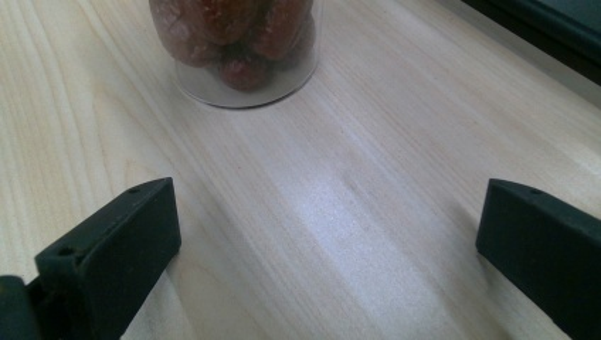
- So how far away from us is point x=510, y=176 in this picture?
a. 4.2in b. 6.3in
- a
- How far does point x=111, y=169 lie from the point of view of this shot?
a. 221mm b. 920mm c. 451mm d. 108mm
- d
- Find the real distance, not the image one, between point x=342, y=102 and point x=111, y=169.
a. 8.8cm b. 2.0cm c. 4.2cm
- a
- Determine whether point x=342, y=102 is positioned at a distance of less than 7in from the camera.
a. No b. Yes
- b
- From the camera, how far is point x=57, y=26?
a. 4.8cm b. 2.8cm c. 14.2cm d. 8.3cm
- c
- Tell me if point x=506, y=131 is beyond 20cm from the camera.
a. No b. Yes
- a
